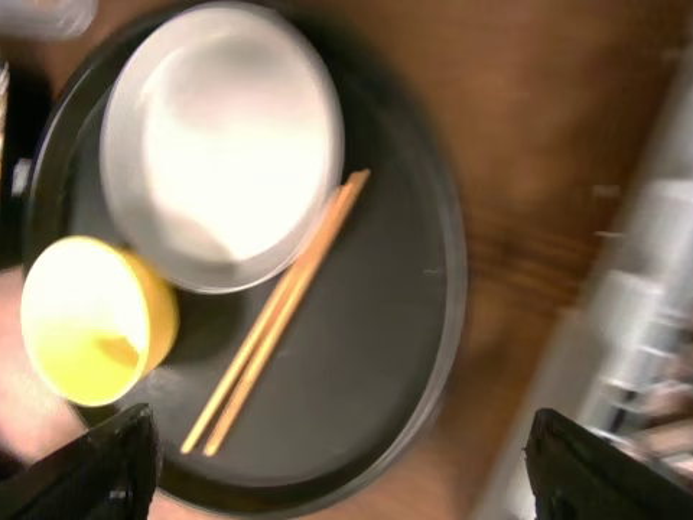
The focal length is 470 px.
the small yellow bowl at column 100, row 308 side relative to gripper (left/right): left
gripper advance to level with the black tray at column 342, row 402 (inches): 6.9
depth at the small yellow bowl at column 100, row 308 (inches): 15.3
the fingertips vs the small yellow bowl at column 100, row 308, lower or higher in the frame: lower
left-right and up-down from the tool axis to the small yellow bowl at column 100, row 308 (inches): 8.0 to the left and 5.0 down
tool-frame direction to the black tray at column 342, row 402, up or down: down
